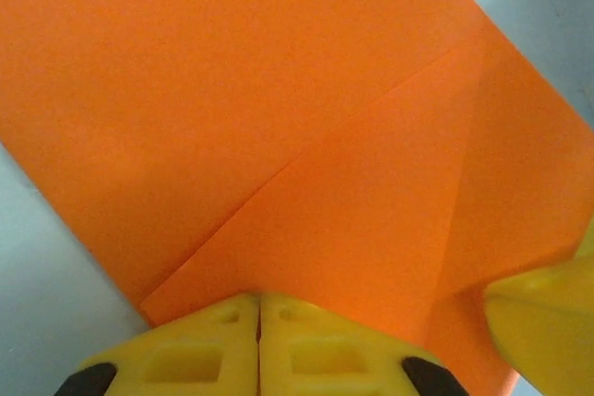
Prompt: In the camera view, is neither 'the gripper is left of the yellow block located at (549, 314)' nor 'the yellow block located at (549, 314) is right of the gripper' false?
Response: yes

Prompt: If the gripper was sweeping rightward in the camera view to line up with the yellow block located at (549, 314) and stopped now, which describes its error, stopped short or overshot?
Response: stopped short

